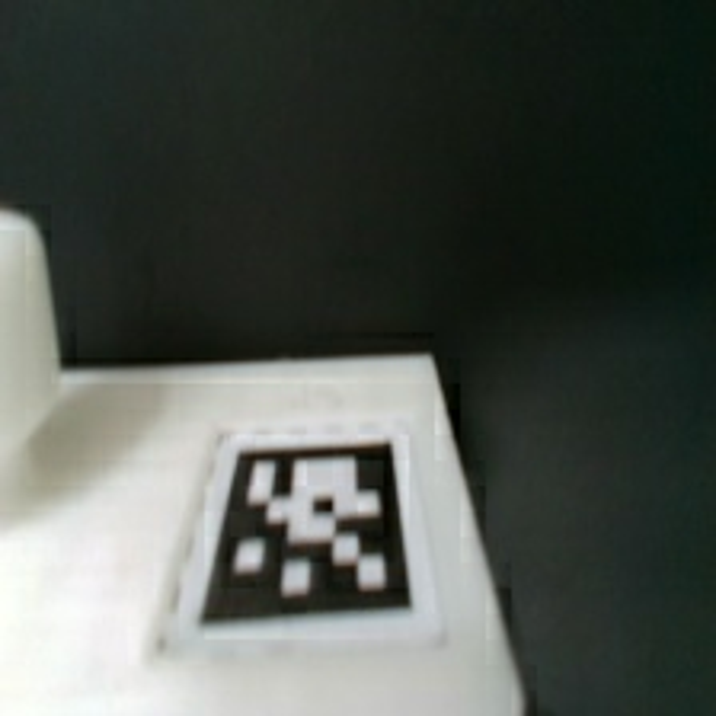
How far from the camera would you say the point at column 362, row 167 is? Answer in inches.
Roughly 3.6 inches.
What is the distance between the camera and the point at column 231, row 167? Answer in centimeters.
Roughly 9.0 centimeters.
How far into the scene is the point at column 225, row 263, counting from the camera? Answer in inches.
Roughly 3.7 inches.
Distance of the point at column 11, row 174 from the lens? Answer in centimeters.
Roughly 8.8 centimeters.
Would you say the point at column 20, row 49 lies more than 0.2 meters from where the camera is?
No.
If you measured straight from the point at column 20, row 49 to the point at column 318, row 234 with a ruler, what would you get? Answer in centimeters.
Roughly 5.2 centimeters.
